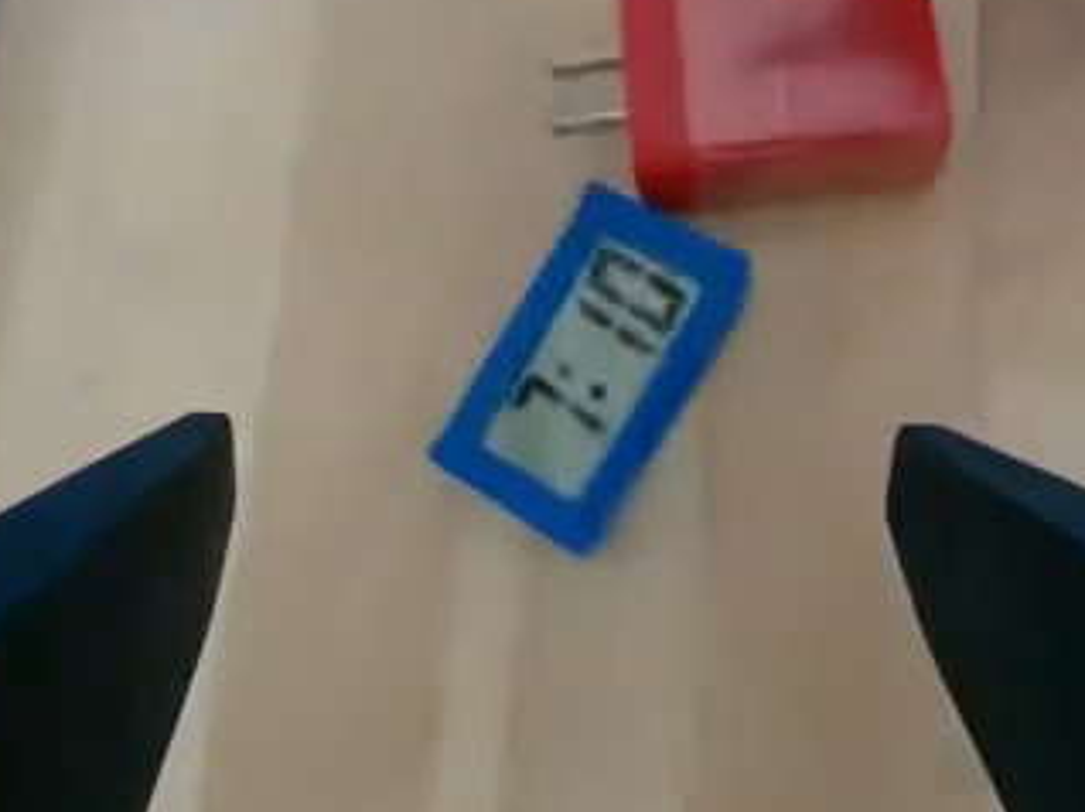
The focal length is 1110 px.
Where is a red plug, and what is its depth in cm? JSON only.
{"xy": [779, 56], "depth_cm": 19.4}
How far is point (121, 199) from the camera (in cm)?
25.6
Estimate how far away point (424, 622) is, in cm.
21.1
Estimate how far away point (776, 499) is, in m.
0.199
